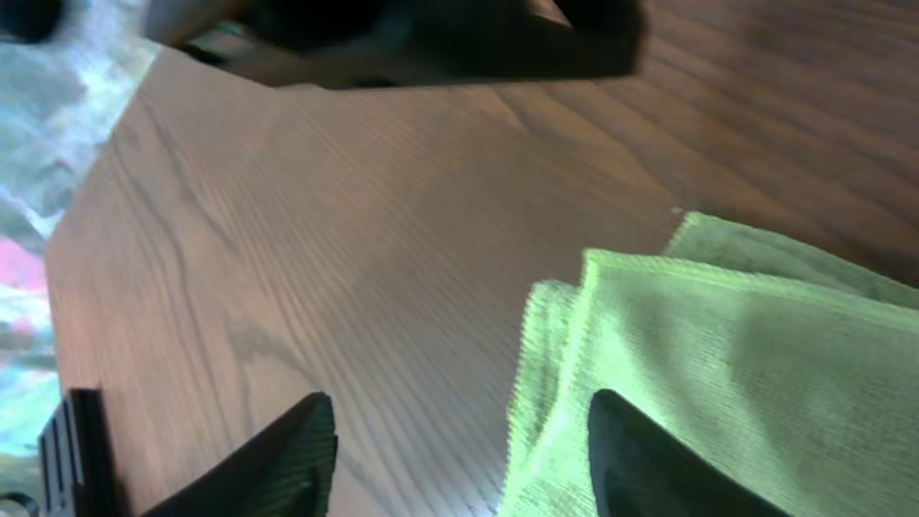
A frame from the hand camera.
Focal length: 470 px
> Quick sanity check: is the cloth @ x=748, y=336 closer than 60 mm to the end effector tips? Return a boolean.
false
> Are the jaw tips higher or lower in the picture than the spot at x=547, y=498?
higher
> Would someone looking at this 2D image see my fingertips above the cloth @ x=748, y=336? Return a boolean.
false
